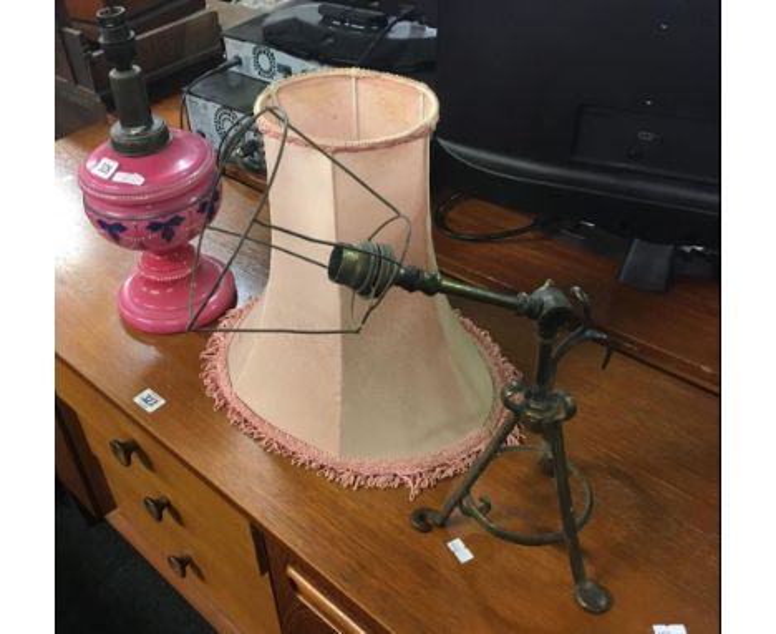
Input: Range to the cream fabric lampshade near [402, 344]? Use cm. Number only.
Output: 126
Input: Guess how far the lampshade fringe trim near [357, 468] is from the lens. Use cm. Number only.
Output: 132
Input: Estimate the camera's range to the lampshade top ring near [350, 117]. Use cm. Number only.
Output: 128
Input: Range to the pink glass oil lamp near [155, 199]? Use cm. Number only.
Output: 143
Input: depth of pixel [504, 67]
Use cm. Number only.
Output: 149
